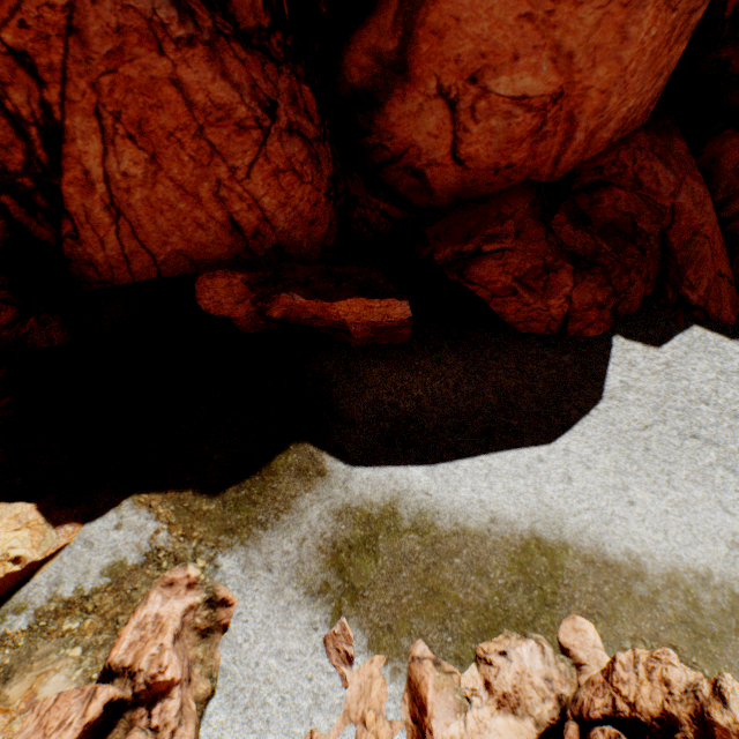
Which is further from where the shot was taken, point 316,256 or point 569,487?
point 316,256

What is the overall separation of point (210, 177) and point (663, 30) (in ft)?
49.0

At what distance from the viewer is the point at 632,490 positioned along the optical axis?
944 centimetres

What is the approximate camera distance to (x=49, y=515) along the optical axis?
8016mm

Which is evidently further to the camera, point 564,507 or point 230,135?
point 230,135

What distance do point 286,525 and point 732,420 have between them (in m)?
13.5

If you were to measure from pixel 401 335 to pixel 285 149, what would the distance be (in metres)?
6.73

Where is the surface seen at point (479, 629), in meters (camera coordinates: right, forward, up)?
(2.20, 7.38, -5.20)

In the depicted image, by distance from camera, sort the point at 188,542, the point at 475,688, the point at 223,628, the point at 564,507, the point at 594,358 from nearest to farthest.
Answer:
the point at 475,688, the point at 223,628, the point at 188,542, the point at 564,507, the point at 594,358

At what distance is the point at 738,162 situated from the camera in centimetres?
1555

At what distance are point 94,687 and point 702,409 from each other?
15.8 metres

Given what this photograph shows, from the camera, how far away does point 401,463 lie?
31.7 feet

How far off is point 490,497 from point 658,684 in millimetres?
4107

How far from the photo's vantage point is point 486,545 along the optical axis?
8.34 m

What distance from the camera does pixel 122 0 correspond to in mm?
9070

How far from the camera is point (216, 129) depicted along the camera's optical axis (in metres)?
10.6

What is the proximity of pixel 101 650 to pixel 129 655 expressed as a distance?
1376 millimetres

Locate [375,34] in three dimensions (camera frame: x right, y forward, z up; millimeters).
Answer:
(210, 12219, 11092)

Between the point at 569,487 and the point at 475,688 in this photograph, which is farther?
the point at 569,487

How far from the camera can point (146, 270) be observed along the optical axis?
39.8 ft

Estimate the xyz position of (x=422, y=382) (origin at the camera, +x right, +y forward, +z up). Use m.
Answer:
(1.56, 11.00, -0.40)

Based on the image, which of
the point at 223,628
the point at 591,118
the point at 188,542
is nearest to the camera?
the point at 223,628

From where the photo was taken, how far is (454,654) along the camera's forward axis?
7184 millimetres
